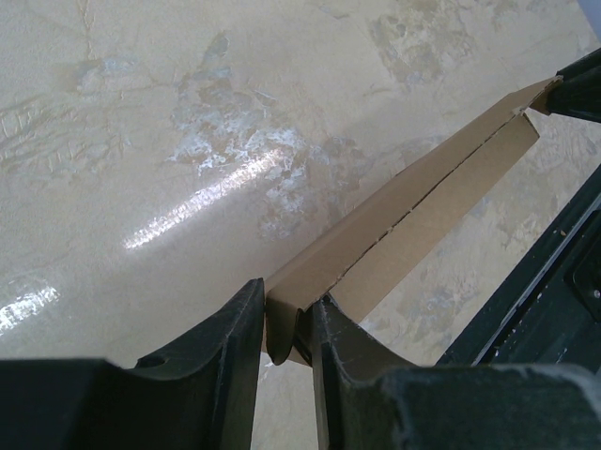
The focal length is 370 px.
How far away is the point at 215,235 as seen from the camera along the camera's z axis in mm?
267

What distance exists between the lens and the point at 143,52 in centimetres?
26.7

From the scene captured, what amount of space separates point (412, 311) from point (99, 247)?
255 millimetres

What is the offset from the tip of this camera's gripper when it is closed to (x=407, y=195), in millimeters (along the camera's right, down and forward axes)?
(55, -40, 24)

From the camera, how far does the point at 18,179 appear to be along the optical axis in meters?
0.225

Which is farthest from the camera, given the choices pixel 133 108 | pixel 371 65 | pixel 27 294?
pixel 371 65

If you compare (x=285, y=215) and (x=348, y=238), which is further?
(x=285, y=215)

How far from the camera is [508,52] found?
0.443 metres

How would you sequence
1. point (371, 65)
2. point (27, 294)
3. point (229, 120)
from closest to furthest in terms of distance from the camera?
point (27, 294) < point (229, 120) < point (371, 65)

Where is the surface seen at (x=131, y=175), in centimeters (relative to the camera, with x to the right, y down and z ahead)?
(-12.1, -3.6, 25.1)

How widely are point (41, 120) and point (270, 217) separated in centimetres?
16.5

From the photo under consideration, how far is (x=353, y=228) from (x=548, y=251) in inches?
14.11

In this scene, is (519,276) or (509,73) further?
(509,73)

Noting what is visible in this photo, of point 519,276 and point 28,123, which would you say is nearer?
point 28,123

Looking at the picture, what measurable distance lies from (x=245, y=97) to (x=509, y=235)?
1.008 ft

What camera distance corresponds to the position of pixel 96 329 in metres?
0.229

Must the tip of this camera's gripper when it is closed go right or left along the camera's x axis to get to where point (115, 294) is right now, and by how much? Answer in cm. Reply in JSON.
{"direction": "left", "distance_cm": 11.6}

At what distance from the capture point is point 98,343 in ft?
0.747

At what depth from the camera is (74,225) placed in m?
0.233

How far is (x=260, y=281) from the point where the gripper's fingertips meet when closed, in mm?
11

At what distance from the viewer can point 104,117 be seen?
250 millimetres

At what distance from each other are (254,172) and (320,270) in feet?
0.528

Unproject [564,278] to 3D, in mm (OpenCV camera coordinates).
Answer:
(292, 58, 409)

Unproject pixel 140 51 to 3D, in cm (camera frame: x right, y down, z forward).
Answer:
(-12.2, -13.1, 26.7)

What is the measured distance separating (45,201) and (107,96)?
83 millimetres

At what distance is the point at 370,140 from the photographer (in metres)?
0.337

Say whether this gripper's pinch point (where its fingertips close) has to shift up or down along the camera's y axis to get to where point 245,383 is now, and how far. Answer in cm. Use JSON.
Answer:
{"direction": "down", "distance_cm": 2.0}
